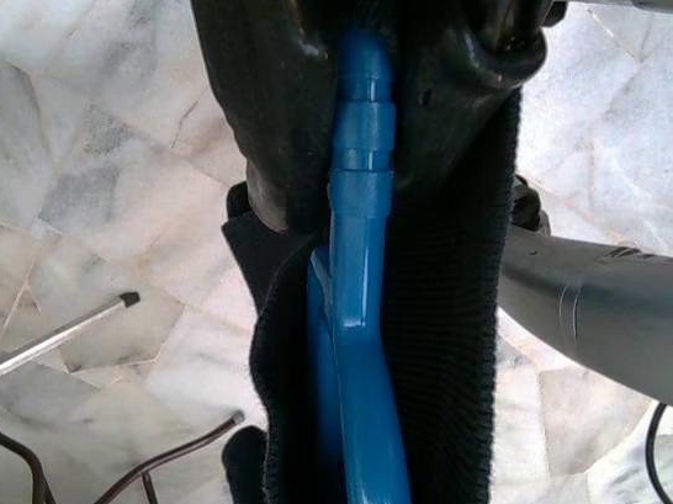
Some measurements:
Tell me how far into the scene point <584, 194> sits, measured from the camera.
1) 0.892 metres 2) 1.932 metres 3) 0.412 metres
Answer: 1
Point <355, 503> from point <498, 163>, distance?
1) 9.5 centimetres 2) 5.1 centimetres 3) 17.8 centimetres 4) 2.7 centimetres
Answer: 2
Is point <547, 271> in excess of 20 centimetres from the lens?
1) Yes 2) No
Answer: 1
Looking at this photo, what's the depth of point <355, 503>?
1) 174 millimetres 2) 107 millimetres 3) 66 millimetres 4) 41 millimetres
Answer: 3
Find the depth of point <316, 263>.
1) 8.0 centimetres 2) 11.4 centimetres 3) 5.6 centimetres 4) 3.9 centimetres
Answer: 1
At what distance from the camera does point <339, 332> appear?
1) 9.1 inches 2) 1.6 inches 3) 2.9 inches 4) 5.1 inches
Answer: 3
